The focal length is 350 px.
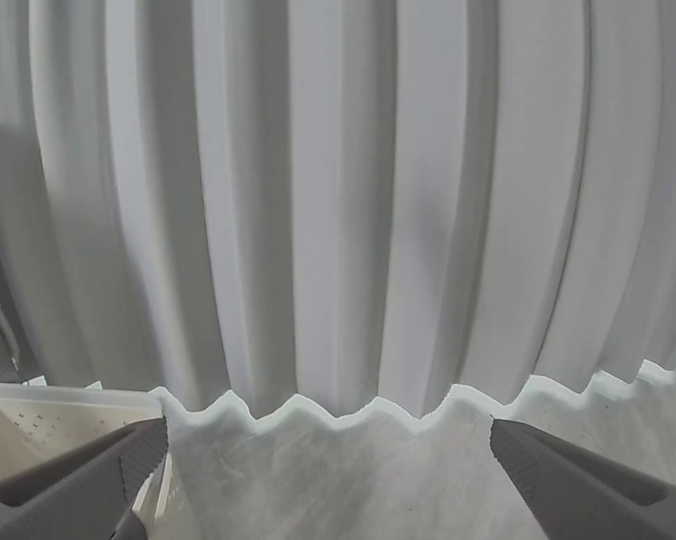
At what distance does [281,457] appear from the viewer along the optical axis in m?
0.742

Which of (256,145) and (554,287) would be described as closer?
(256,145)

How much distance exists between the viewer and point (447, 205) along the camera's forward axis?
0.630 metres

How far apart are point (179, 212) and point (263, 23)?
0.396 meters

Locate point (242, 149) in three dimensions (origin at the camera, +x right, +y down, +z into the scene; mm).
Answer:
(-169, -213, 581)

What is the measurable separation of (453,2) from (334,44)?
225 millimetres

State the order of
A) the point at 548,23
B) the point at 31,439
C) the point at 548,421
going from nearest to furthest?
1. the point at 31,439
2. the point at 548,23
3. the point at 548,421

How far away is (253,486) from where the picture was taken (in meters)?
0.664

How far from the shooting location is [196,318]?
75.0 cm

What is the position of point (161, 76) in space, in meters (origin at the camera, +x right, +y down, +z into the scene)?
(-0.323, -0.356, 0.539)

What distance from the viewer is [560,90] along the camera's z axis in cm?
55.5

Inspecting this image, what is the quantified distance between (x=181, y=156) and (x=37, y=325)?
1.973ft

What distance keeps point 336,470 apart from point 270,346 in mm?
313

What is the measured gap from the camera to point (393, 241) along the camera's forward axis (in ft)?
2.377

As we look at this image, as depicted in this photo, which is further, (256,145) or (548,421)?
(548,421)

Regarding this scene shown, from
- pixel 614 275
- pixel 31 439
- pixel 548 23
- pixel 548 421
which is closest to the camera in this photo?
pixel 31 439

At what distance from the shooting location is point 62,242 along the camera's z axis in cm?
62.6

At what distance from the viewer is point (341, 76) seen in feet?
1.766

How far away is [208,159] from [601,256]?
90.8cm

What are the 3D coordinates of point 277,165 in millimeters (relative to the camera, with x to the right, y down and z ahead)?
(-115, -201, 646)

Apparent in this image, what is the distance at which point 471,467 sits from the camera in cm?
70.3

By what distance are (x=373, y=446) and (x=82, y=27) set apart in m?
1.127
